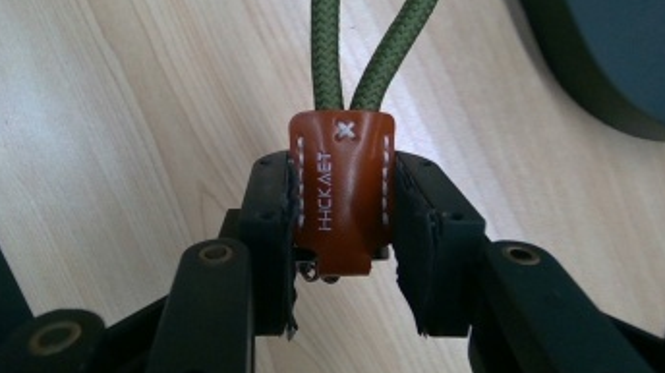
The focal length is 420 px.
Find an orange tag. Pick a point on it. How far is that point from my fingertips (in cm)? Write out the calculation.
Where the fingertips would meet: pixel (339, 186), depth ~ 11.2 cm
Orange tag: pixel (343, 155), depth ~ 8.9 cm
Forward = object depth - fingertip depth = 8.9 - 11.2 = -2.3 cm
Right of the fingertips ~ -0.1 cm
Down from the fingertips ~ -0.8 cm
Distance = sqrt(forward**2 + right**2 + down**2) = sqrt((-2.3)**2 + (-0.1)**2 + (-0.8)**2) = 2.4 cm
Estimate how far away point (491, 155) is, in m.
0.21
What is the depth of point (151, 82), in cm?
20.1
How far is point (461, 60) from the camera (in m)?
0.20
